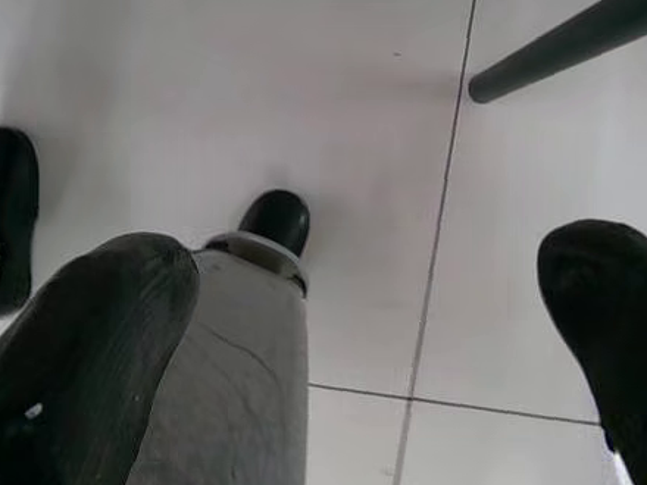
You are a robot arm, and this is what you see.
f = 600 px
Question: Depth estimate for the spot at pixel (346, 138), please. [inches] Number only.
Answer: 23.8

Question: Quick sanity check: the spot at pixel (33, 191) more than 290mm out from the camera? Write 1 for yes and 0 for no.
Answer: 1

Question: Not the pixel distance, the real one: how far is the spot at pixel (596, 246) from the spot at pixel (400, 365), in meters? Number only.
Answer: 0.565

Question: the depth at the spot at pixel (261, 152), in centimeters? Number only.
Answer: 60.2

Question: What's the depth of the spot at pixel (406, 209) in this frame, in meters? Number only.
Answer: 0.616

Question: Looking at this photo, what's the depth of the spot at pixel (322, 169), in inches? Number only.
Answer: 23.9

